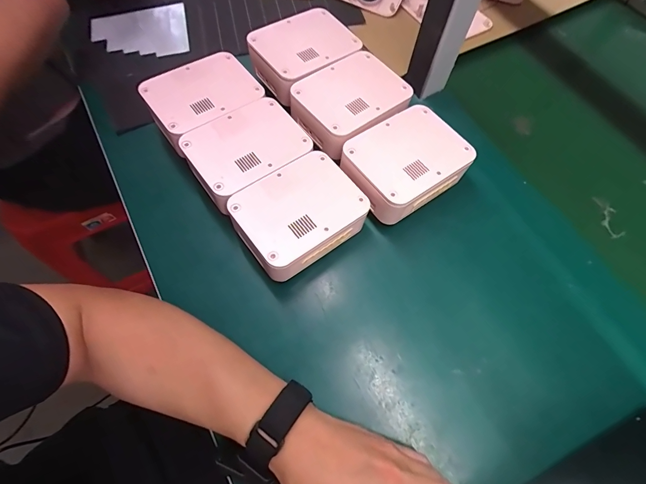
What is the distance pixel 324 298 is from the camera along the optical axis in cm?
37.6

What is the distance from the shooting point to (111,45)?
518 millimetres

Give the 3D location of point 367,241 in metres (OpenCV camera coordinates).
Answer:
(0.051, 0.000, 0.398)

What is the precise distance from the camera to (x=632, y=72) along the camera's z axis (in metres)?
0.645

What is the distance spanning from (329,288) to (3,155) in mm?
573

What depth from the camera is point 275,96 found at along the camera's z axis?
437 millimetres

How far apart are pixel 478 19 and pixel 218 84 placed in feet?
1.274

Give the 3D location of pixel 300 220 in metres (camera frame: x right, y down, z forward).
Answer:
(-0.023, -0.022, 0.352)

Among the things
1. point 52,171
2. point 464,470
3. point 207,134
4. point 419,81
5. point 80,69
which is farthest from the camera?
point 52,171

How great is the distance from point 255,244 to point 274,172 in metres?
0.087

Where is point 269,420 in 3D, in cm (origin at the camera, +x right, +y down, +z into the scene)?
(-4.1, 13.8, 26.9)

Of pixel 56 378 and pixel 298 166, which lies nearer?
pixel 56 378

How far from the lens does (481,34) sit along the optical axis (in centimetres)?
50.4

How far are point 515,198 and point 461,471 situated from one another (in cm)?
29.9

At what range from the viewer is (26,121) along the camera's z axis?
52.6 cm

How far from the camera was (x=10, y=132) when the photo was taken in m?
0.532

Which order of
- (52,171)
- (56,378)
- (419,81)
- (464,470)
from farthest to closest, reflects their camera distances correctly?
1. (52,171)
2. (419,81)
3. (464,470)
4. (56,378)

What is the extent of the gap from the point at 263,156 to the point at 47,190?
1.657ft

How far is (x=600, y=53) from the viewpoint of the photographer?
0.651m

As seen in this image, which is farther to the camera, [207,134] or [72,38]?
[72,38]

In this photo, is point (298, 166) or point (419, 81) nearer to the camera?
point (298, 166)

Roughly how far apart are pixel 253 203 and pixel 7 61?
374 millimetres

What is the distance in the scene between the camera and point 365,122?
39.5 cm
